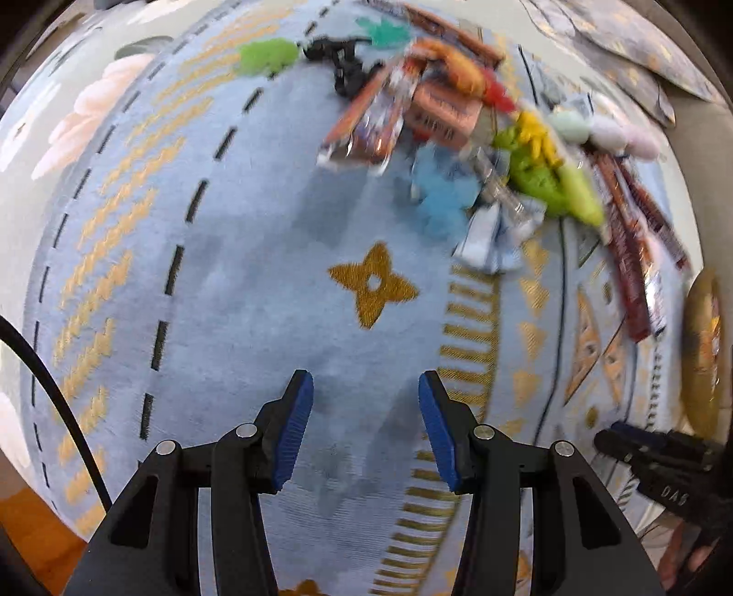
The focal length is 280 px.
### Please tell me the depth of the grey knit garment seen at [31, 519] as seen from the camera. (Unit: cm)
not in the image

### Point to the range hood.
range hood not found

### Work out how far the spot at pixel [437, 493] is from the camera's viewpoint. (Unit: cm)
12.5

